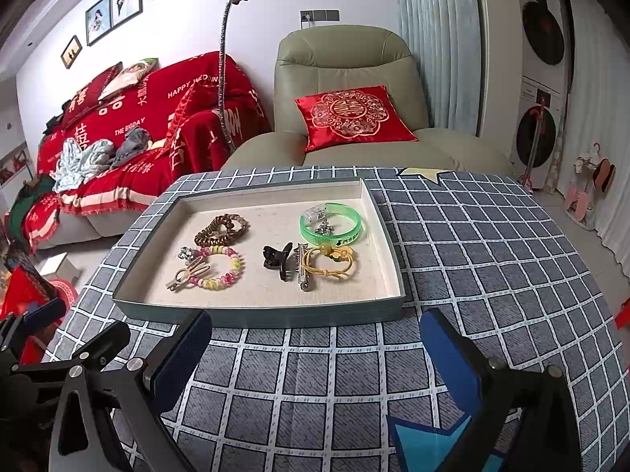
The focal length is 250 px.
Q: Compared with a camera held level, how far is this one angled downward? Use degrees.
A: 39
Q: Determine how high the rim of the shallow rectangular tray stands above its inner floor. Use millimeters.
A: 30
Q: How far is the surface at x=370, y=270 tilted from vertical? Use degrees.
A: 88
